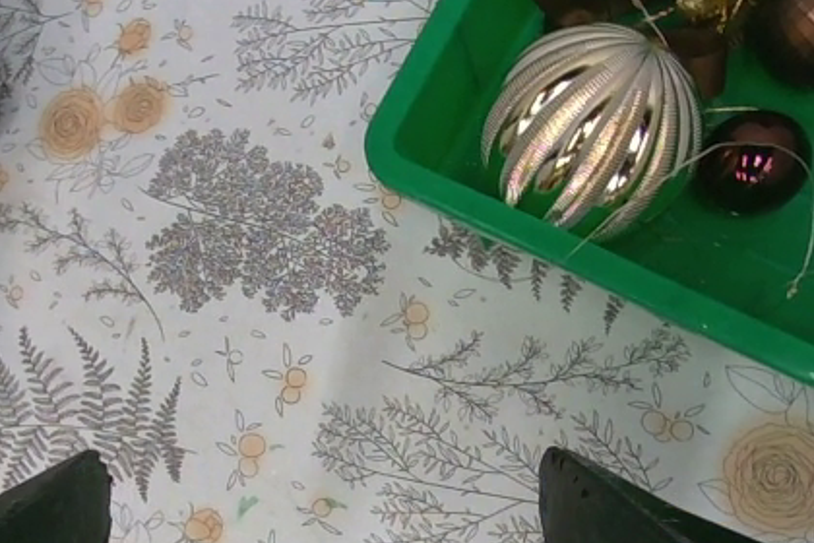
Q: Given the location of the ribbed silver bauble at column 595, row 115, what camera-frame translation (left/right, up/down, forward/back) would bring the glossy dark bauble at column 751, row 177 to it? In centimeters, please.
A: 6.4 left / 1.3 up / 2.5 back
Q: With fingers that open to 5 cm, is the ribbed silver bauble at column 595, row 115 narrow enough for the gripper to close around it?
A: nope
